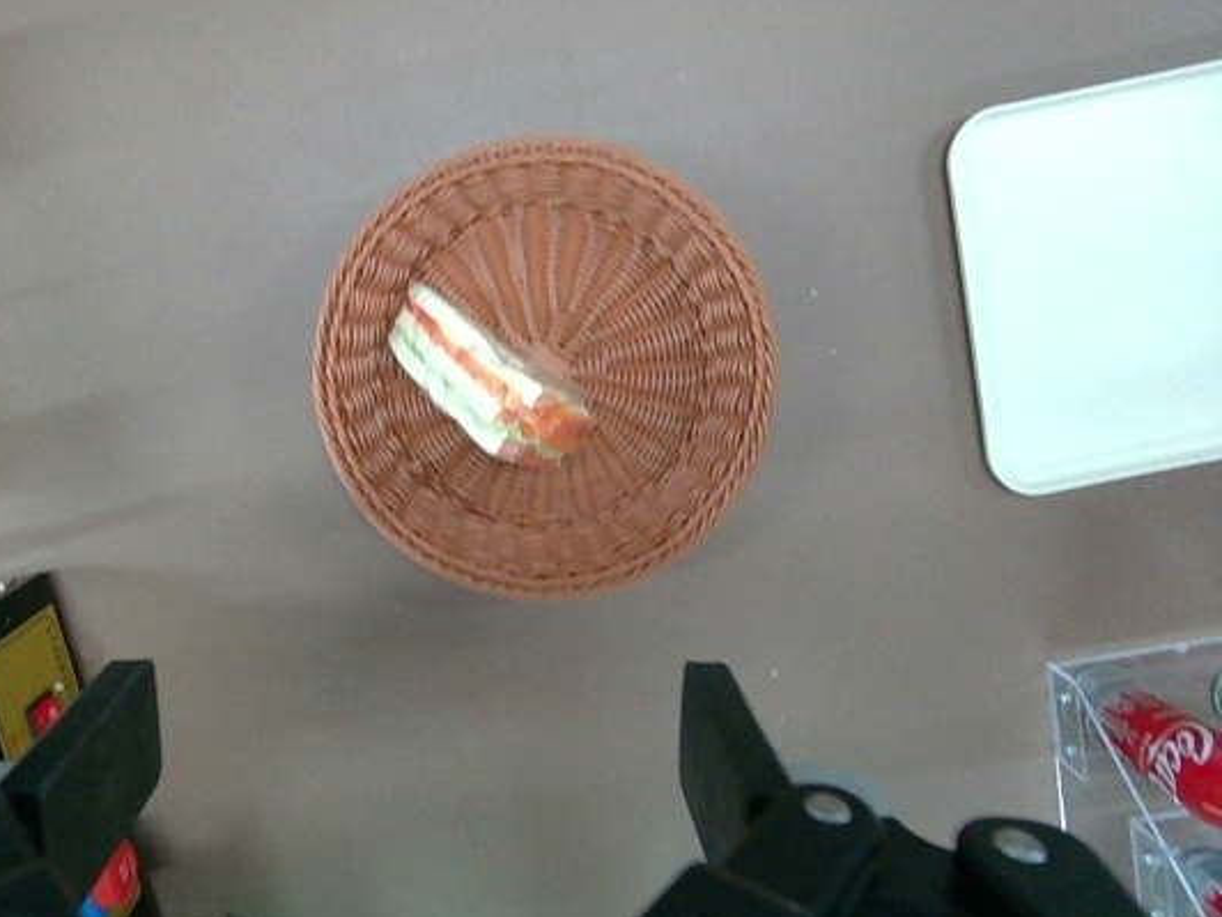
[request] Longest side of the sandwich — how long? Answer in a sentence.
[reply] That's around 5.6 inches.
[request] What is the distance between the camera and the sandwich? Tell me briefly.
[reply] Depth: 20.2 inches.
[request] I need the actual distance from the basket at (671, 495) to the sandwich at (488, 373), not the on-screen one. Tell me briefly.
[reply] 6.5 inches
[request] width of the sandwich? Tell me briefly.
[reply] About 2.0 inches.
